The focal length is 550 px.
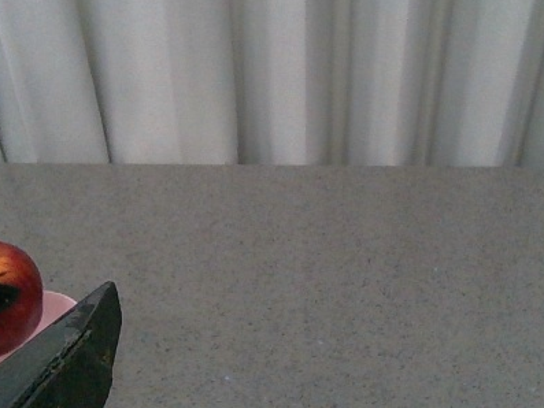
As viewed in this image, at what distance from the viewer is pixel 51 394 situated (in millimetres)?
78

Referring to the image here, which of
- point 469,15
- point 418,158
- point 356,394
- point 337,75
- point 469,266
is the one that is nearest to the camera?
point 356,394

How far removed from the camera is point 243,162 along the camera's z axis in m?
0.760

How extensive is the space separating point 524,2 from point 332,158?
30.9cm

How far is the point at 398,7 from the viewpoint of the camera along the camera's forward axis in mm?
618

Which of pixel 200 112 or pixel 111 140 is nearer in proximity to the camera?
pixel 200 112

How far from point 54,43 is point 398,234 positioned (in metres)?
0.449

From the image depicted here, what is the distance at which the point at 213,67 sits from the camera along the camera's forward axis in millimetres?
655

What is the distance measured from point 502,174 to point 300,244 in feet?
0.988

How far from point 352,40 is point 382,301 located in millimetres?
337

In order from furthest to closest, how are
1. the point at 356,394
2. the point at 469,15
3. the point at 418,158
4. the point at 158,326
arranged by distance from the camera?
1. the point at 418,158
2. the point at 469,15
3. the point at 158,326
4. the point at 356,394

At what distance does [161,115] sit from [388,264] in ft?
1.126

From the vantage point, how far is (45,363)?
0.257 ft

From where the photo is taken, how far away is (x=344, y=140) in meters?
0.751

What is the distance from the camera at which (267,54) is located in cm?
66.0

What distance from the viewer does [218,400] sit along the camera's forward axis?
424 millimetres

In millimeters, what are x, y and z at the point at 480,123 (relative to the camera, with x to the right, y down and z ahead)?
(273, -105, 700)

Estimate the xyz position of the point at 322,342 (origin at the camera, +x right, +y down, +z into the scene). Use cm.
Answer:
(4.3, 11.7, 46.7)

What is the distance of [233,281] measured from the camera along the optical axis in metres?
0.534

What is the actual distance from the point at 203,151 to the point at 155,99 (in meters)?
0.092

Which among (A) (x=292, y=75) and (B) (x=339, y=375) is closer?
(B) (x=339, y=375)

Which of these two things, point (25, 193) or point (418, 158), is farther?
point (418, 158)

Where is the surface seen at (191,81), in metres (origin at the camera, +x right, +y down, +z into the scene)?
(-0.098, -0.149, 0.659)
